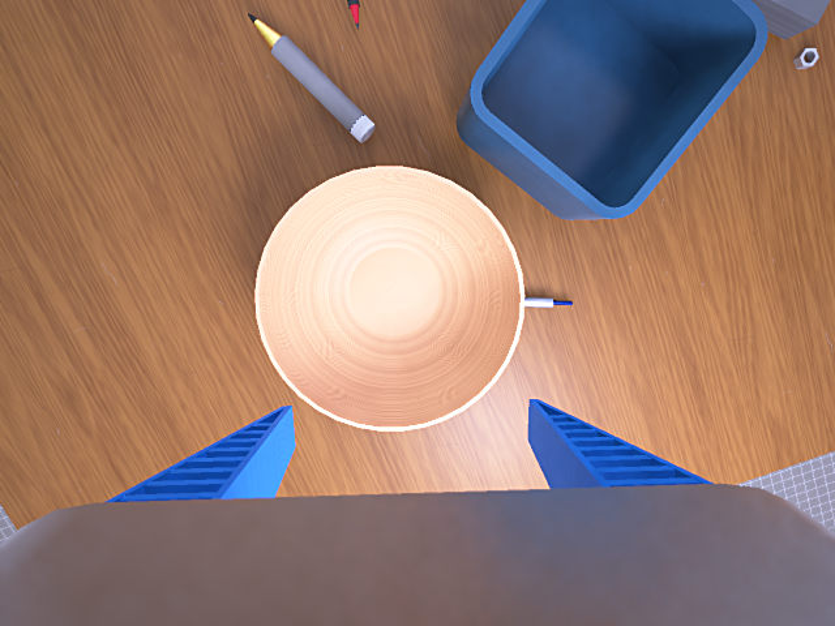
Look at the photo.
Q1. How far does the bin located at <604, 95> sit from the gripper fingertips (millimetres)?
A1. 328 mm

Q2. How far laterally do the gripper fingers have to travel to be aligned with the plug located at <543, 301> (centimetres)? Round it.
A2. right by 11 cm

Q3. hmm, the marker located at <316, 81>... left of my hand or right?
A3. left

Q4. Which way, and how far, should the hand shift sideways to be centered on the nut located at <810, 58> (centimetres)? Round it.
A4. right by 32 cm

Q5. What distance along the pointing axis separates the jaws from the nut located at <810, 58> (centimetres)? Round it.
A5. 24 cm

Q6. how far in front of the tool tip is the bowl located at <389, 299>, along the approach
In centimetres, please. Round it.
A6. 24 cm

